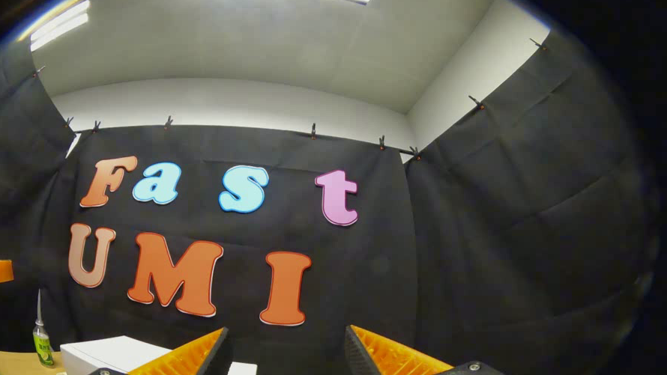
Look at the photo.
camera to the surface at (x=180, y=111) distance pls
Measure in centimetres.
162.7 cm.
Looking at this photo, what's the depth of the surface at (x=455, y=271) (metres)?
0.744 m.
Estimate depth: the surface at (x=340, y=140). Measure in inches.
45.6 in.
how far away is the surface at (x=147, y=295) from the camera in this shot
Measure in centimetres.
53.4 cm.
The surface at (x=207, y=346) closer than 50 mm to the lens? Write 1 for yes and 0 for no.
0
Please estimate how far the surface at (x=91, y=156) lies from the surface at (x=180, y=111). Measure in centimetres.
103.8 cm.
